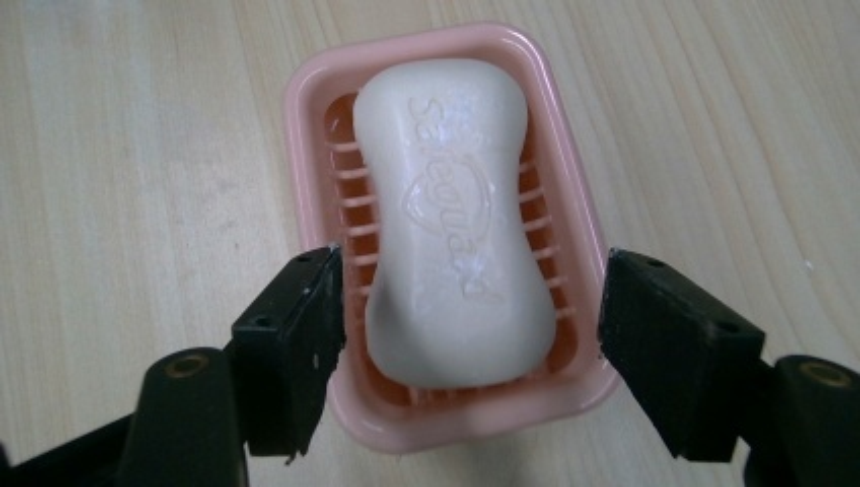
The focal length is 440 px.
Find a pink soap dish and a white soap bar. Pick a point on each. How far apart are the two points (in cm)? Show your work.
Pink soap dish: pixel (404, 421), depth: about 12.0 cm
White soap bar: pixel (461, 313), depth: about 10.9 cm
Gap in the image plane: about 3.5 cm
Depth gap = 12.0 - 10.9 = 1.1 cm
Straight-line distance = sqrt(gap in the image plane^2 + depth gap^2) = sqrt(3.5^2 + 1.1^2) = 3.7 cm
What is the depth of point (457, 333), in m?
0.109
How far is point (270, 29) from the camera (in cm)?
17.7
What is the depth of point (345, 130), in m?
0.138
